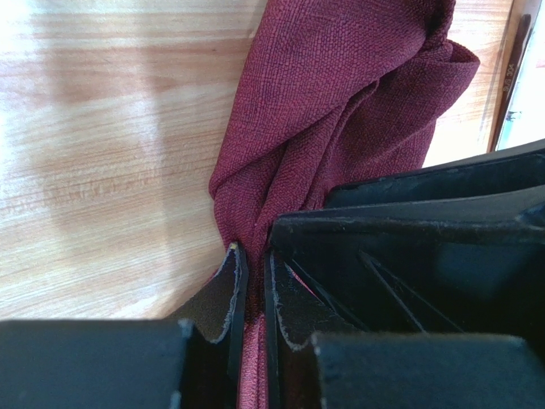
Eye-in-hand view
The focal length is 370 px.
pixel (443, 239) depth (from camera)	7.8 cm
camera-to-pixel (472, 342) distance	3.3 cm
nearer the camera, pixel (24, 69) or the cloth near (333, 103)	Pixel (24, 69)
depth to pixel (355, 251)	9.8 cm
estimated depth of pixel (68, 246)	11.8 cm
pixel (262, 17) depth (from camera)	11.7 cm
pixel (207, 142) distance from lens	13.0 cm
